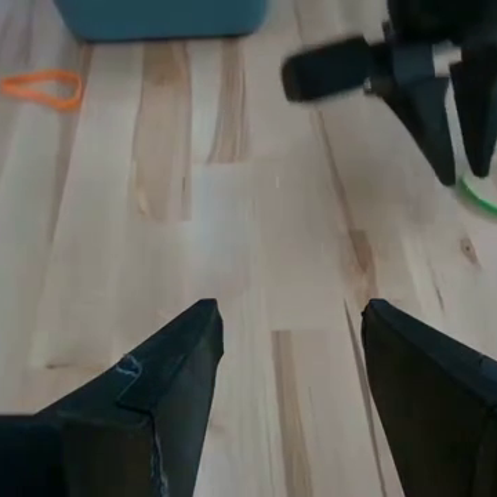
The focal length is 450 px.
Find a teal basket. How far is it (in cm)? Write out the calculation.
Position in the image: (100, 22)
Opposite edges: (64, 20), (262, 20)
Apparent size = 262 - 64 = 198 px
Actual size ~ 17.0 cm
Distance from the camera = focal length * actual size / apparent size = 450 * 17.0 / 198 = 38.6 cm
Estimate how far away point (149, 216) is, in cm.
29.2
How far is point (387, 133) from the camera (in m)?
0.335
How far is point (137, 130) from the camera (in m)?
0.337
